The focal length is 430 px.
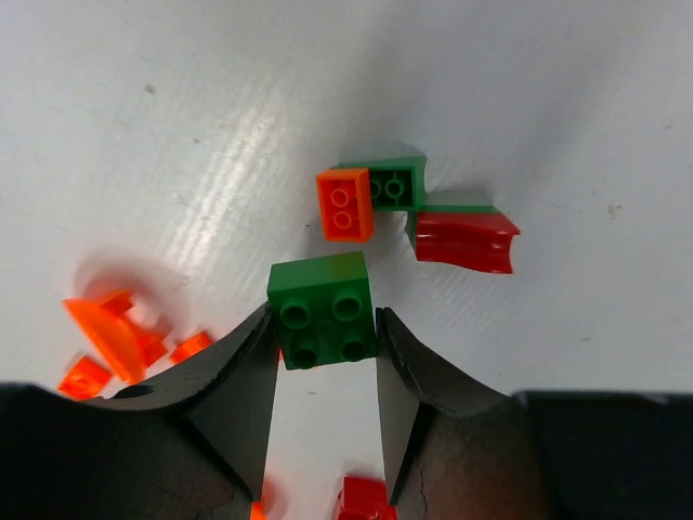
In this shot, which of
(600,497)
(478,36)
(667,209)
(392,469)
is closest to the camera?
(600,497)

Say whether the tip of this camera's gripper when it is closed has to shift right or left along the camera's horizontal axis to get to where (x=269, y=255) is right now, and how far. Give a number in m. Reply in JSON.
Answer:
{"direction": "left", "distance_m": 0.025}

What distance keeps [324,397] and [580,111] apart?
15.8 cm

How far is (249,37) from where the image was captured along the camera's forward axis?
0.143 metres

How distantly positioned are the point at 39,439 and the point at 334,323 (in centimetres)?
10.3

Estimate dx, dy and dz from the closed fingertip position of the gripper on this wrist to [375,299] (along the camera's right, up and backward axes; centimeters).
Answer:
(1.9, 0.2, -3.0)

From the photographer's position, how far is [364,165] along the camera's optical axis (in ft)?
0.494

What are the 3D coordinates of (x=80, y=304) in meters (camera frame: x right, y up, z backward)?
(-0.102, -0.016, -0.162)

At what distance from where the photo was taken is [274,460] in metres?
0.214

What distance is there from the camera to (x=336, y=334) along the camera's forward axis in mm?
138

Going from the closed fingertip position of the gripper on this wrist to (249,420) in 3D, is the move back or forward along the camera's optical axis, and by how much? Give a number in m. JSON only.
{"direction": "back", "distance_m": 0.053}

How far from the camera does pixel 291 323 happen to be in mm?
132

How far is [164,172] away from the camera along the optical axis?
16.0cm

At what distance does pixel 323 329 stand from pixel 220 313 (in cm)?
6.5

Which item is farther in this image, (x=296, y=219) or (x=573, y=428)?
(x=296, y=219)

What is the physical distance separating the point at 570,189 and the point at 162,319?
175mm

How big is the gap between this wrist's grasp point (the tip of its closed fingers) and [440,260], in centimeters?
4.4

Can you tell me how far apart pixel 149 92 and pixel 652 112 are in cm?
18.0

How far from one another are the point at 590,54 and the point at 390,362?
0.129 meters

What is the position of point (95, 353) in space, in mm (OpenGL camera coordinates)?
(-113, -41, -191)

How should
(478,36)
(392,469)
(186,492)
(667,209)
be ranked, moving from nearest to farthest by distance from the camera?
(186,492)
(392,469)
(478,36)
(667,209)

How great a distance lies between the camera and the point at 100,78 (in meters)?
0.148

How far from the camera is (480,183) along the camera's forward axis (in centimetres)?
16.1

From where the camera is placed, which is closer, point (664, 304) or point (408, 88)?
point (408, 88)

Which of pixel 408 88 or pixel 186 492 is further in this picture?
pixel 408 88

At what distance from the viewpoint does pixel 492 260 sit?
0.144 metres

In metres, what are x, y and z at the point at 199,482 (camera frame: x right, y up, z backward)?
(-0.023, -0.035, -0.068)
